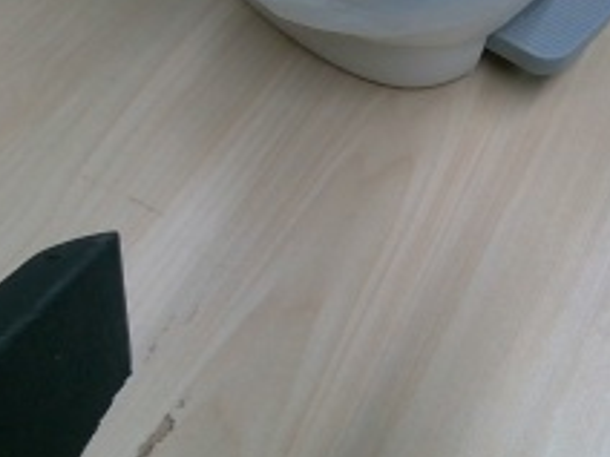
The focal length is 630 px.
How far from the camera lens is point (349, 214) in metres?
0.267

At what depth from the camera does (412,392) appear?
0.232 meters

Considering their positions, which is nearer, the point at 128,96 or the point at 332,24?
the point at 332,24

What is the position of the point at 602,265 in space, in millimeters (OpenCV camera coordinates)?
(122, 15, 249)

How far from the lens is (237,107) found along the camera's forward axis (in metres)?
0.296

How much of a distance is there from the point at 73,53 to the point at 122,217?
4.04 inches

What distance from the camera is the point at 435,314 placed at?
24.5cm

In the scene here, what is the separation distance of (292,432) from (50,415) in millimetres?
163

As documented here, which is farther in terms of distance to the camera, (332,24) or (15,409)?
(332,24)

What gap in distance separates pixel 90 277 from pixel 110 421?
0.550ft

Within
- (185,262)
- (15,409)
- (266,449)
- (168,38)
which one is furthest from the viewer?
(168,38)

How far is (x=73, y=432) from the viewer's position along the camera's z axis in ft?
0.271

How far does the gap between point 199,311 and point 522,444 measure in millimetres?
131

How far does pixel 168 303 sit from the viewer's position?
255 millimetres

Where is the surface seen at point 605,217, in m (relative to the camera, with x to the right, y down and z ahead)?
(0.128, -0.005, 0.259)

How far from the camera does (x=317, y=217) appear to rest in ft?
0.878

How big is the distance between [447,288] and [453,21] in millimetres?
105

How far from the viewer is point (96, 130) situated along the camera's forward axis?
0.295 m

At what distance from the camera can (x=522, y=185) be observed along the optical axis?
0.268 meters

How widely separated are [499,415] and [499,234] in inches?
2.93

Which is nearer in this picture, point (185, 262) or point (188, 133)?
point (185, 262)

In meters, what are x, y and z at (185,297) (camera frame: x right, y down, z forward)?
(-0.048, 0.028, 0.255)

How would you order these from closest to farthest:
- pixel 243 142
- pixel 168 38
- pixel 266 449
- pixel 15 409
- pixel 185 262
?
1. pixel 15 409
2. pixel 266 449
3. pixel 185 262
4. pixel 243 142
5. pixel 168 38
